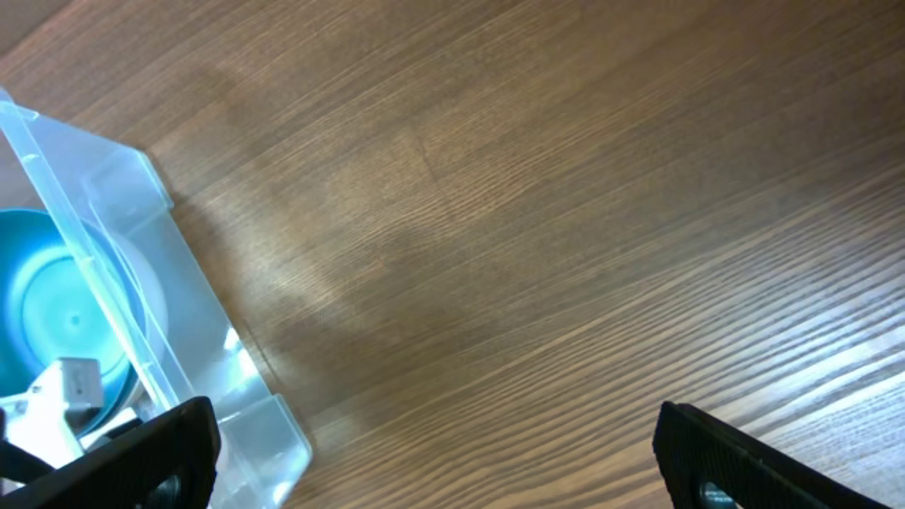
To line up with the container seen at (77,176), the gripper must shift left.
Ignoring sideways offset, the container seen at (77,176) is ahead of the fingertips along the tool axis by 0.249m.
